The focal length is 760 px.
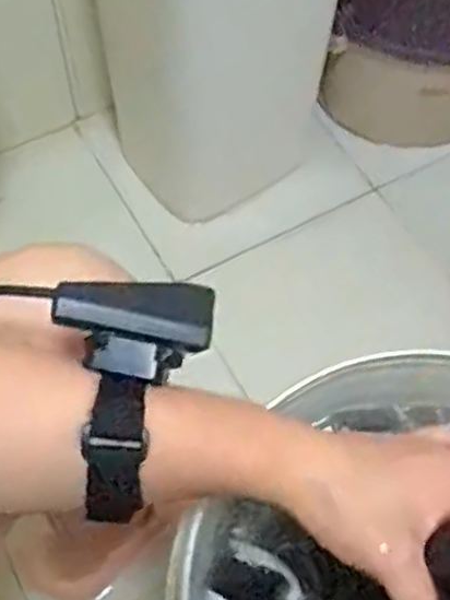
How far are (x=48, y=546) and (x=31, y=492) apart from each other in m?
0.413

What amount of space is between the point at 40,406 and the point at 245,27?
0.537 metres

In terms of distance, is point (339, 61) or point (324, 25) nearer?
point (324, 25)

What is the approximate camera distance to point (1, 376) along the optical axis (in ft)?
0.984

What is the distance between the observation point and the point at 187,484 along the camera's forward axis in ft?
1.070

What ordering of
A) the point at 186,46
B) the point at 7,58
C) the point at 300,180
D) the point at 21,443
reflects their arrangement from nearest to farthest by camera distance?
the point at 21,443, the point at 186,46, the point at 7,58, the point at 300,180

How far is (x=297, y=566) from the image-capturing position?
0.472m

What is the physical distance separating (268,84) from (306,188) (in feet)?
0.519

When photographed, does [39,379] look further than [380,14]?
No

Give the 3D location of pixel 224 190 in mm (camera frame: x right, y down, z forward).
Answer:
(-1, -133, 927)

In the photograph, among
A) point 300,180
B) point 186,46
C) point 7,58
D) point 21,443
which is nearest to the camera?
point 21,443

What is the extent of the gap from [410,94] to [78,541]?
2.082 feet

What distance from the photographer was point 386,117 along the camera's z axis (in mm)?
948

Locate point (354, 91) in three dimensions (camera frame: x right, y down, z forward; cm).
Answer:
(15.6, -25.1, 92.2)

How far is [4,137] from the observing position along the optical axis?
0.912 m

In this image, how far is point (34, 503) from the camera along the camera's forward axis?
0.312 meters

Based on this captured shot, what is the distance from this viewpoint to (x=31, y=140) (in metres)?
0.925

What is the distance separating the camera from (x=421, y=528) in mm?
324

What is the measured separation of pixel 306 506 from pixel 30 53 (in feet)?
2.254

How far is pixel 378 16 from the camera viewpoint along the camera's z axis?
2.804 ft

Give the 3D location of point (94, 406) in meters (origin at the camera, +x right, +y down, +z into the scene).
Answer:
(-0.054, 0.044, 0.312)

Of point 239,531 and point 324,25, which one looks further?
point 324,25

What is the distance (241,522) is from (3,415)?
24.1 cm
